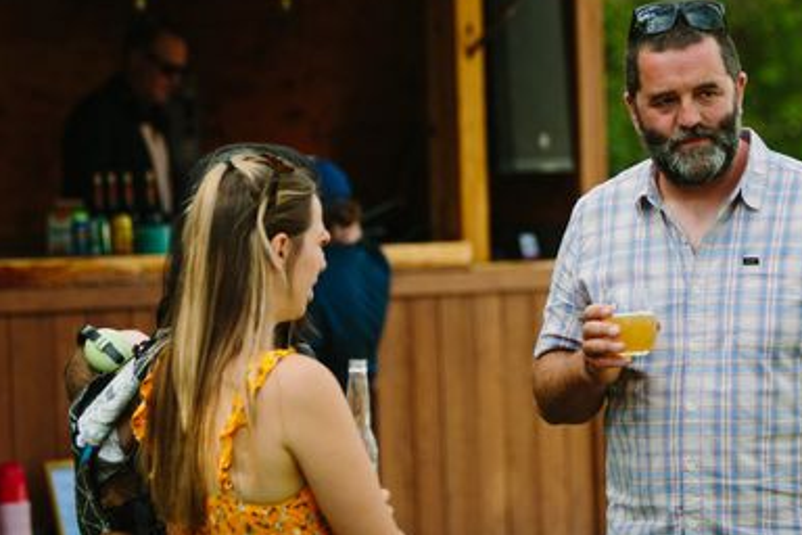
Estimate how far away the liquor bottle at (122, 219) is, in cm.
832.0
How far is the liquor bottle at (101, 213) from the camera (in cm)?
828.9
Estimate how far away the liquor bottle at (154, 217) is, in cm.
833.6
